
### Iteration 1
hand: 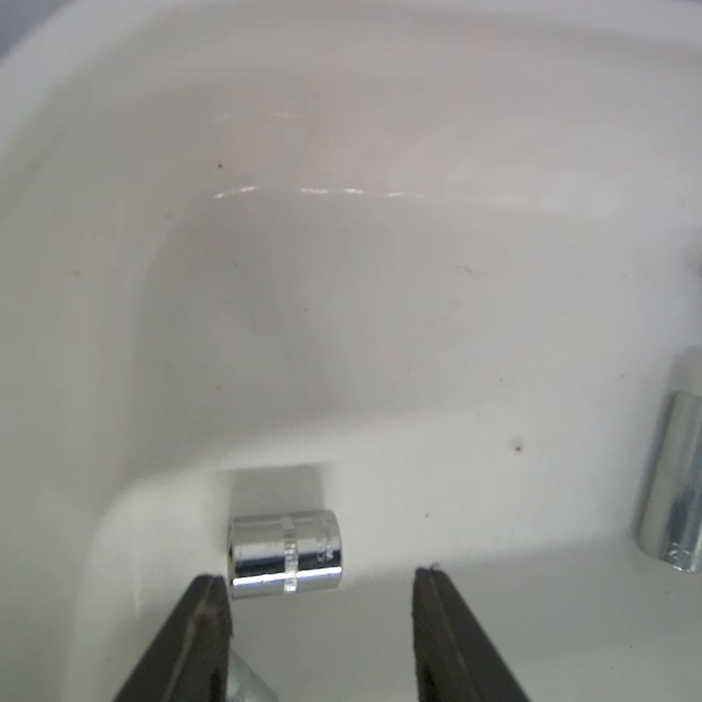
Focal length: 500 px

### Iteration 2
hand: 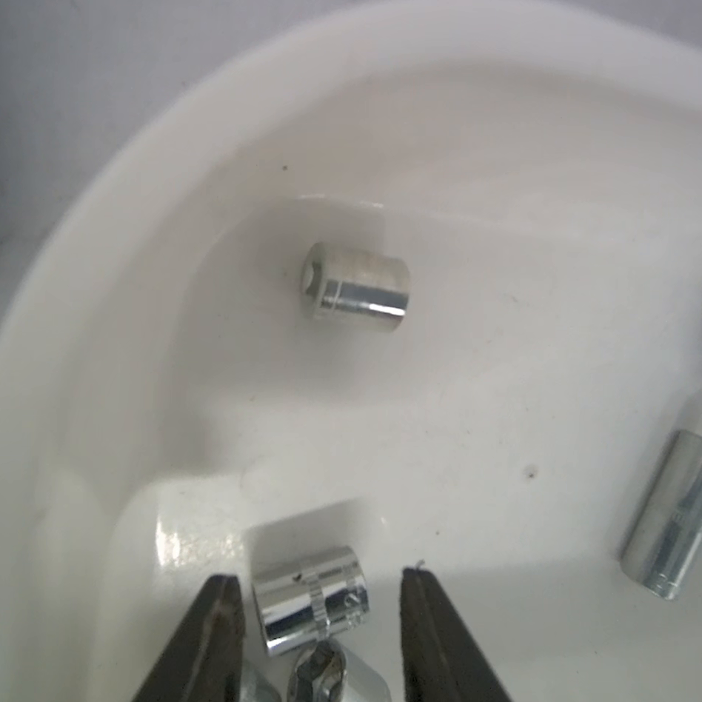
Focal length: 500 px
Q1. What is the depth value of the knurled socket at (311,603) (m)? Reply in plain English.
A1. I'd estimate 0.121 m.

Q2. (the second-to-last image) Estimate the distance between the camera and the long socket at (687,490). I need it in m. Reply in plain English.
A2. I'd say 0.145 m.

